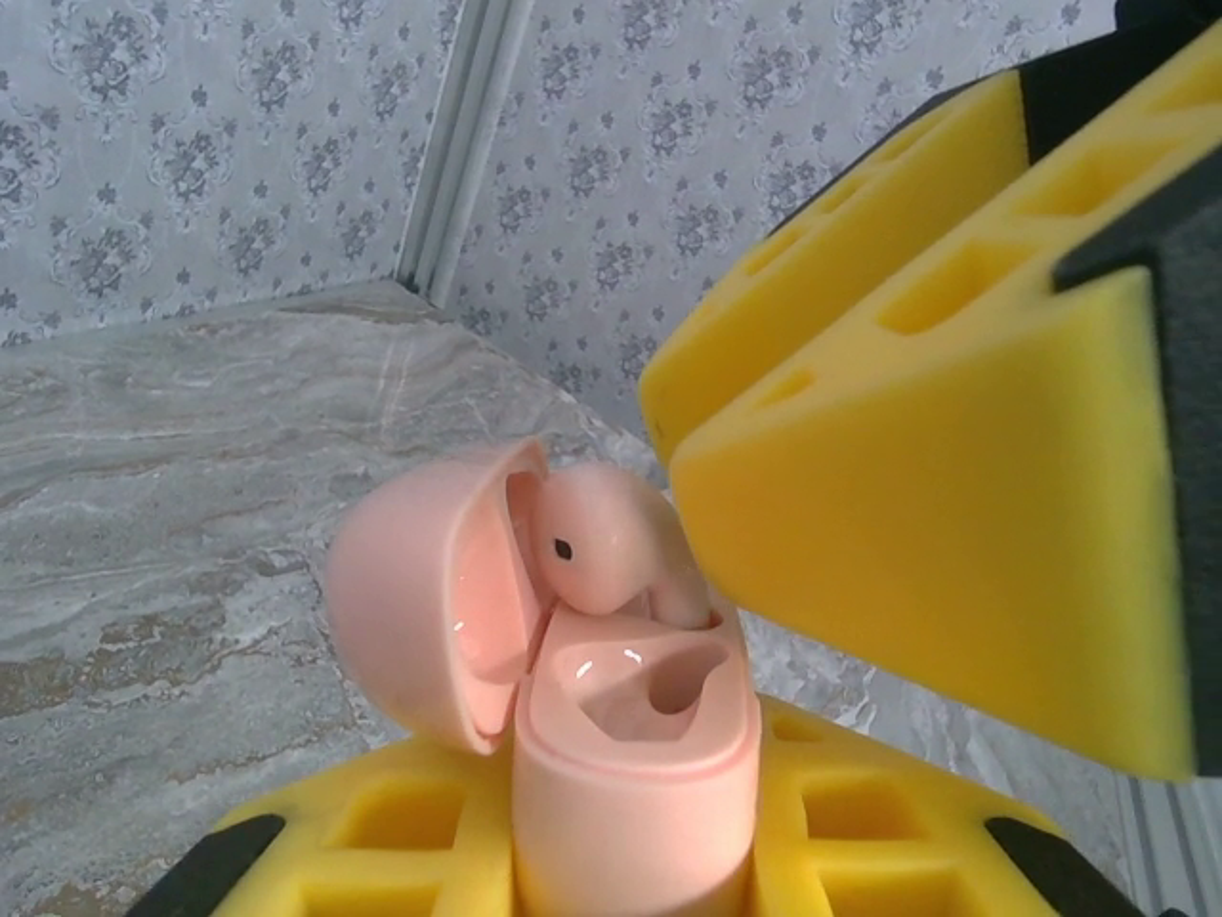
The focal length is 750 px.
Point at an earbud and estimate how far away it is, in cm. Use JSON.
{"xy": [608, 533], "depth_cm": 7.3}
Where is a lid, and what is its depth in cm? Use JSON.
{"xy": [434, 600], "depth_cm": 5.7}
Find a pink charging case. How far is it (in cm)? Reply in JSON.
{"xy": [631, 711], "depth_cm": 6.8}
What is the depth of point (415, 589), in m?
0.06
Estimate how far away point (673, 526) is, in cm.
7.6
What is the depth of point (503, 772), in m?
0.07
